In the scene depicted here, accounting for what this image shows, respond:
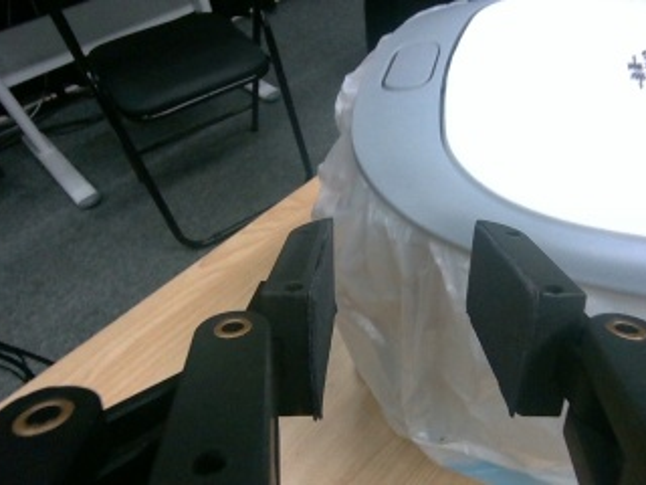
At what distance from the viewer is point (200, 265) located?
17.83 inches

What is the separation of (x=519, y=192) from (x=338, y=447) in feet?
0.850

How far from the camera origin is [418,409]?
20.6cm

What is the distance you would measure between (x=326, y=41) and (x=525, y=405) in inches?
84.10

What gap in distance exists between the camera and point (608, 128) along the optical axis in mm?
144

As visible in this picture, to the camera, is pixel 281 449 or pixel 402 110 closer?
pixel 402 110

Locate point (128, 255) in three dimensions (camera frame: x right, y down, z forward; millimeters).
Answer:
(-554, 38, 1310)

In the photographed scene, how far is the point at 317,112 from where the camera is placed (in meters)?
1.652

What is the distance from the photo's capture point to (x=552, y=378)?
0.240ft

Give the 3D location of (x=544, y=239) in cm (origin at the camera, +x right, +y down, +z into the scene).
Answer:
(6.0, -0.1, 11.4)

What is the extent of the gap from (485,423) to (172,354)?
0.939 ft

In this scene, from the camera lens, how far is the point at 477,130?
15.2cm

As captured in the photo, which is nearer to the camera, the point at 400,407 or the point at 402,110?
the point at 402,110

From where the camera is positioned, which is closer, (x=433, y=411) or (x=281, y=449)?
(x=433, y=411)

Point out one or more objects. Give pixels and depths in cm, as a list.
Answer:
- bag (390, 243): 16.0 cm
- lid (622, 112): 14.8 cm

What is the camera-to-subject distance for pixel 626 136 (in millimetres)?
140

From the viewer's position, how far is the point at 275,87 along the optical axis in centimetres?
176.8

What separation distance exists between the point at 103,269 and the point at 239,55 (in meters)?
0.700
